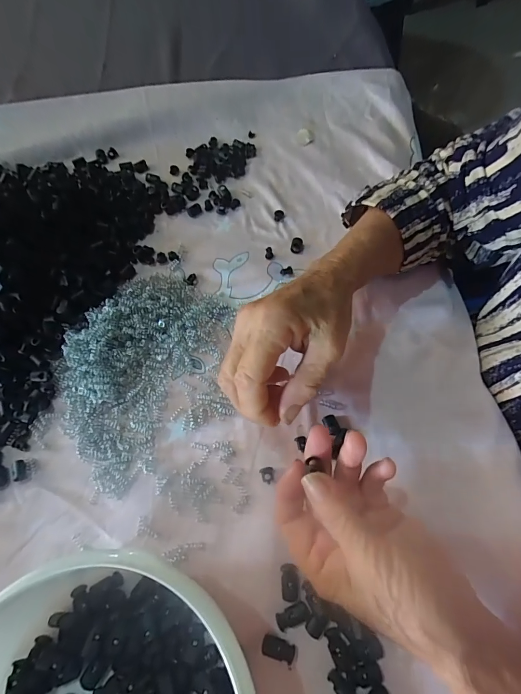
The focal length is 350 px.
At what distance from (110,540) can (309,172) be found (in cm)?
39.8

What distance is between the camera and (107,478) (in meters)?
0.27

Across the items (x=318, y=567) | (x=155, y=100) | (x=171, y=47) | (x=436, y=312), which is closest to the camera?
(x=318, y=567)

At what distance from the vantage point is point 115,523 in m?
0.25

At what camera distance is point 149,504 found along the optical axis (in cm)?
25.7

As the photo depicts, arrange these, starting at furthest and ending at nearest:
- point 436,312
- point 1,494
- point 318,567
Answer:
point 436,312 → point 1,494 → point 318,567

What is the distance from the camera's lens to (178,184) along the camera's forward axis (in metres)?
0.39

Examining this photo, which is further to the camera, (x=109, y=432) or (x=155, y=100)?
(x=155, y=100)

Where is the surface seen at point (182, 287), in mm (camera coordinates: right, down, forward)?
(-75, -57, 333)

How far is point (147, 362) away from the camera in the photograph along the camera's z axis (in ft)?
0.99

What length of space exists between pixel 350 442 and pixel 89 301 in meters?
0.26

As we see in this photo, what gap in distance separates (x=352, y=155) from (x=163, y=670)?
484mm

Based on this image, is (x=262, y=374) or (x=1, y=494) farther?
(x=1, y=494)

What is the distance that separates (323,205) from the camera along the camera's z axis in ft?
1.21

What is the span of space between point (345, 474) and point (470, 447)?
111 mm

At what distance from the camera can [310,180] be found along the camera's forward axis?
383 mm

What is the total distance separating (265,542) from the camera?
0.810 feet

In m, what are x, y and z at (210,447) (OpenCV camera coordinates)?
(-0.040, 0.079, 0.273)

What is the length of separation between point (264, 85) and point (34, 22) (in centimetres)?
47.1

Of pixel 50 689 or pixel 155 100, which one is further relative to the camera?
pixel 155 100

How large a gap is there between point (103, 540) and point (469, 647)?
23.0cm

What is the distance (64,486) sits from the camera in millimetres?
268

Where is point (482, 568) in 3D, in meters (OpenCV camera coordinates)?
(0.149, 0.149, 0.233)
